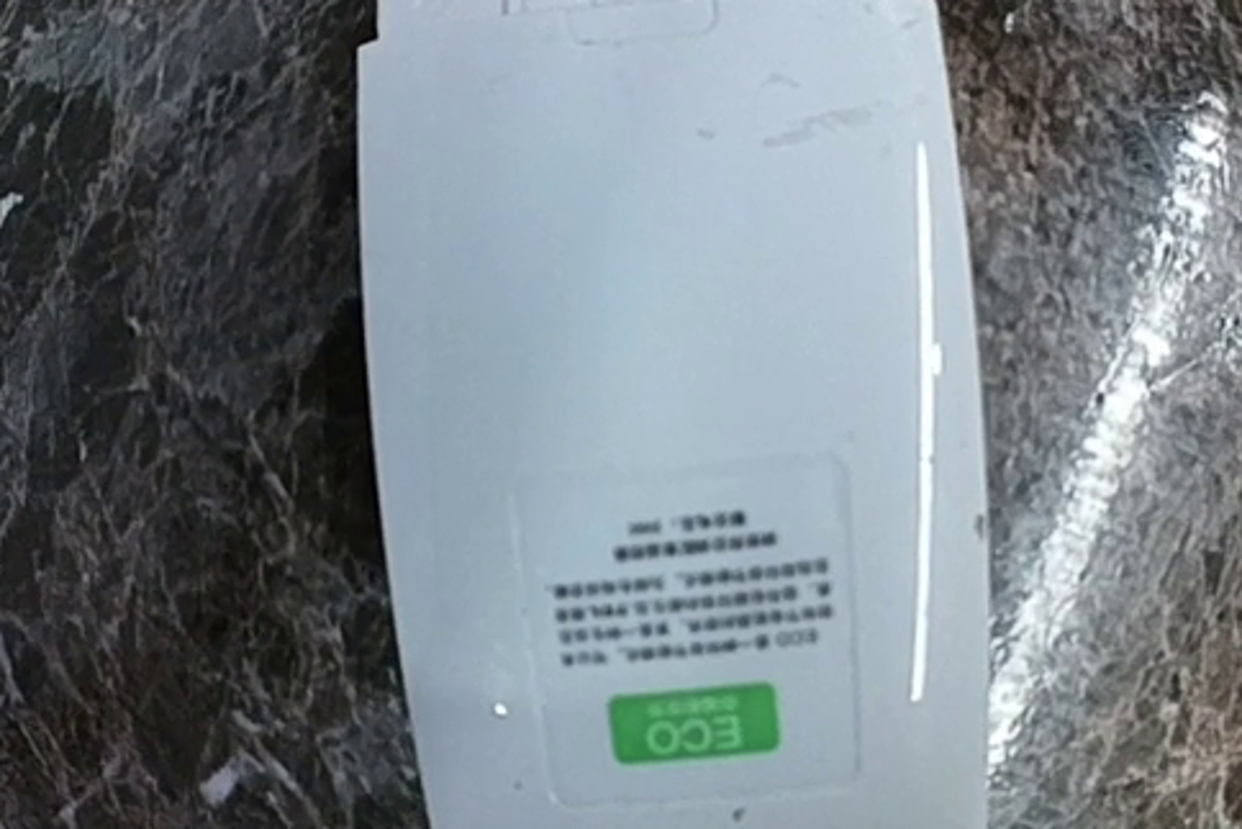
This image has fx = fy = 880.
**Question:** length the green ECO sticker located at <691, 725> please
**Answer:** 1.5 centimeters

